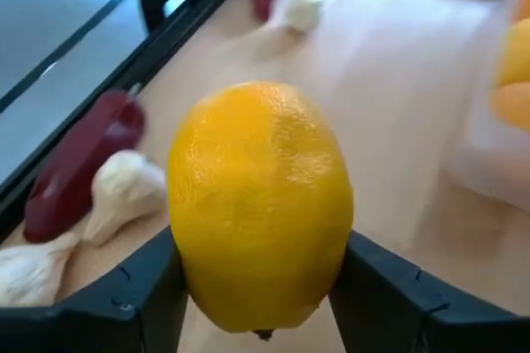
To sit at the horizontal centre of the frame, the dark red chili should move right.
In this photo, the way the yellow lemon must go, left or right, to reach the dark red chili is left.
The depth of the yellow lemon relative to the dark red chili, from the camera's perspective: closer.
